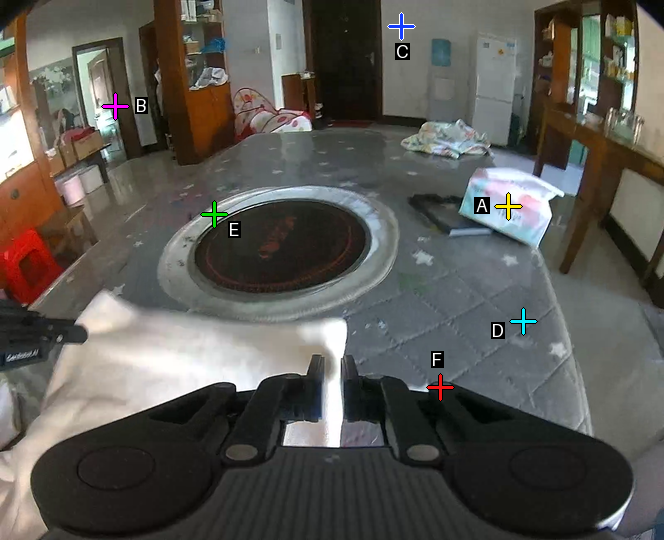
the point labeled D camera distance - 26.2 cm
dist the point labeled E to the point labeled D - 45.5 cm
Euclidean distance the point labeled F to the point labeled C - 447.8 cm
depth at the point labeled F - 8.6 cm
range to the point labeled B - 318.4 cm
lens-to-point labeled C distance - 285.0 cm
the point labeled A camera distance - 33.8 cm
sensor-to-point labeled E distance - 46.3 cm
